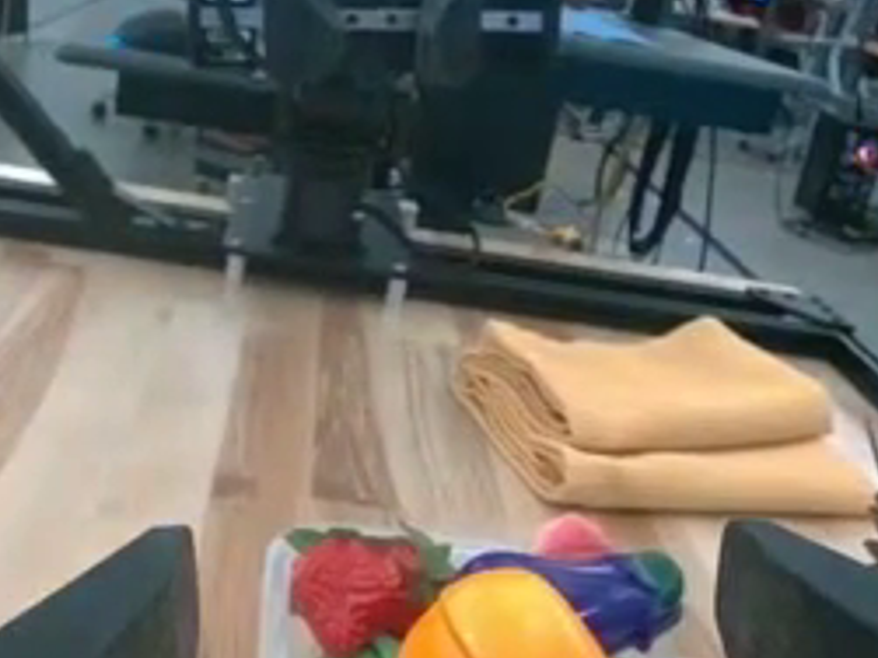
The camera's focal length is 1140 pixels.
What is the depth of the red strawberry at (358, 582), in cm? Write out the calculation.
Actual span ~ 3.2 cm
Edge pixels: (358, 540), (358, 652)
Span in the image = 652 - 540 = 112 px
Depth = focal length * actual span / span in the image = 1140 * 3.2 / 112 = 32.6 cm
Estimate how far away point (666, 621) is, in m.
0.334
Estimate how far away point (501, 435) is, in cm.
58.0
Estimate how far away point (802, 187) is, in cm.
497.2
